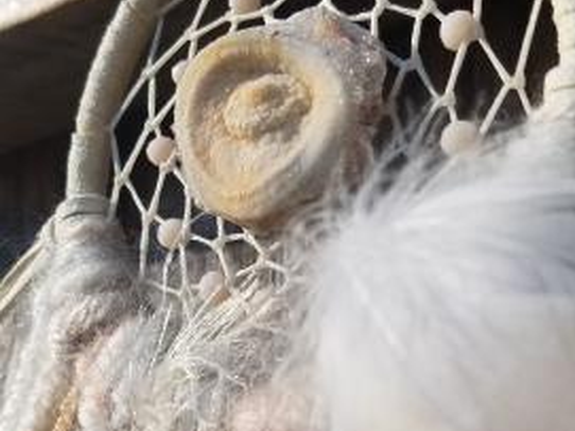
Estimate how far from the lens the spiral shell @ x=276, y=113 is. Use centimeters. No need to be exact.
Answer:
about 40 cm
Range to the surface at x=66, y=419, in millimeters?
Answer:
about 429 mm
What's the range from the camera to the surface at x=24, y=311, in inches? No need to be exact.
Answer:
about 18 in
